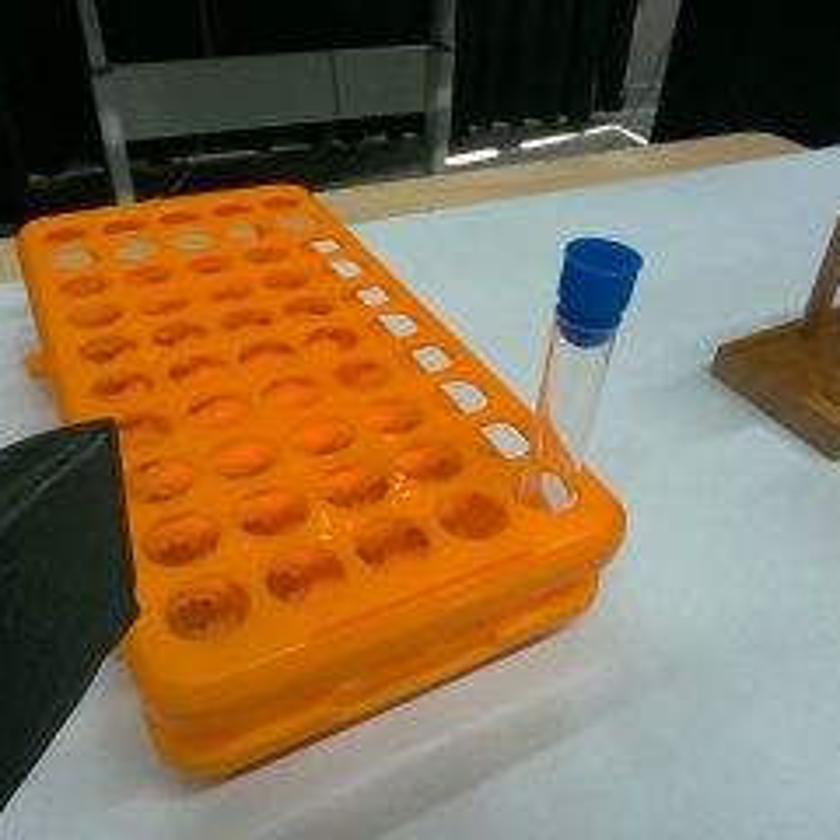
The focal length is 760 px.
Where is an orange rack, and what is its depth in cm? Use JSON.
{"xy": [351, 561], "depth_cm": 17.8}
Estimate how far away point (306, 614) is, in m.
0.166
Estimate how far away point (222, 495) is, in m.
0.193
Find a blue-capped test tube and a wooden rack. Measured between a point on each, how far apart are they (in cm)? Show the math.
Blue-capped test tube: pixel (603, 264), depth ≈ 16.2 cm
Wooden rack: pixel (799, 369), depth ≈ 31.6 cm
Difference across the image ≈ 11.8 cm
Depth difference = 31.6 - 16.2 = 15.4 cm
Distance = √(difference across the image² + depth difference²) = √(11.8² + 15.4²) = 19.4 cm
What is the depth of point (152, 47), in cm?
174.6
